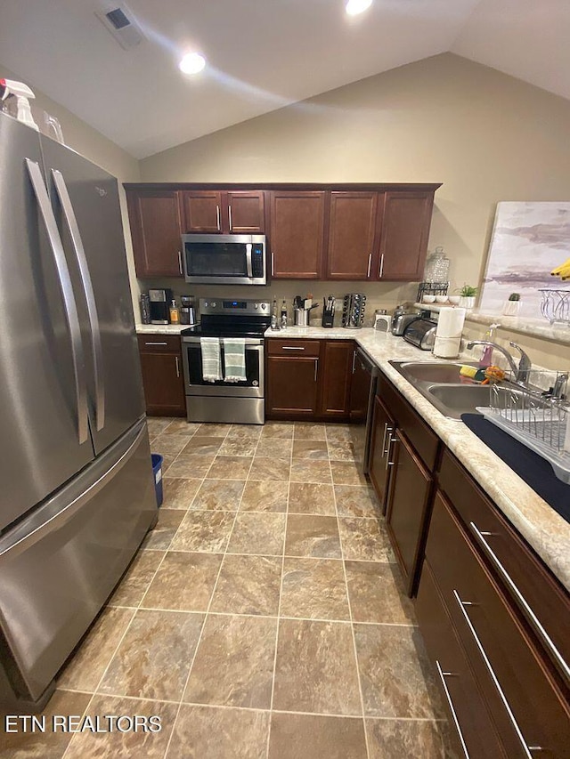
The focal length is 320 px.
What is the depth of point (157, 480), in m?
1.932
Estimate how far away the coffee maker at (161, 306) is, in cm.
326.6
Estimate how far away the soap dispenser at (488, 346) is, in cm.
173.8
